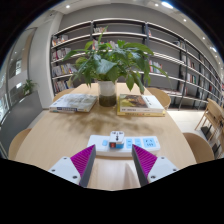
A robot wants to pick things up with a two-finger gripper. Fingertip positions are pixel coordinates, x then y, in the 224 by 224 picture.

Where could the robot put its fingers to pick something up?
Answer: [[105, 141], [127, 141]]

